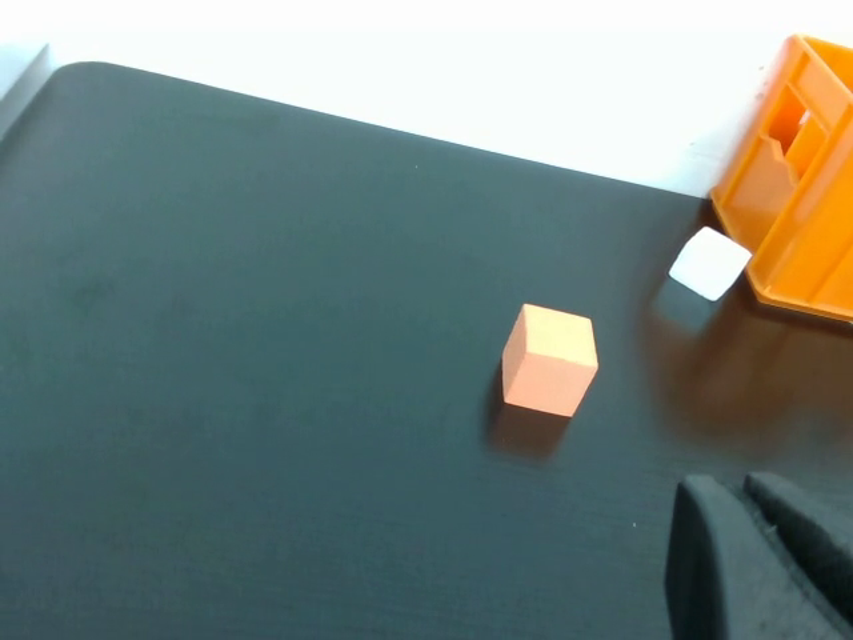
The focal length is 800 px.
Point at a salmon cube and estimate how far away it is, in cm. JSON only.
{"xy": [549, 360], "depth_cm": 39.7}
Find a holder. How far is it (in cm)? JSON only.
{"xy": [800, 200], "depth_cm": 52.3}
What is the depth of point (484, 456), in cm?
38.4
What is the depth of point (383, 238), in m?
0.51
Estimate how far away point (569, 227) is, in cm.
57.8
